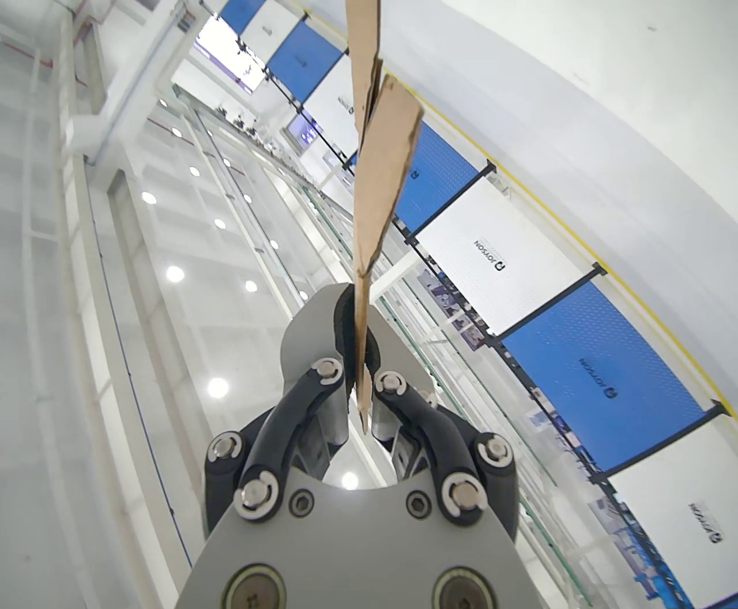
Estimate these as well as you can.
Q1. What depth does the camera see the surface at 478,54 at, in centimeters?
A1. 159.5 centimeters

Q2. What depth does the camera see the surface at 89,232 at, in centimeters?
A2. 417.0 centimeters

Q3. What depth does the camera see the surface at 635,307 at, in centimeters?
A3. 194.5 centimeters

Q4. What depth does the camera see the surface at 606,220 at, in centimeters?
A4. 165.2 centimeters

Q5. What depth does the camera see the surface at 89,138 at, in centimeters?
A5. 474.0 centimeters

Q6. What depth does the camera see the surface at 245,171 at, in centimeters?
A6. 662.8 centimeters

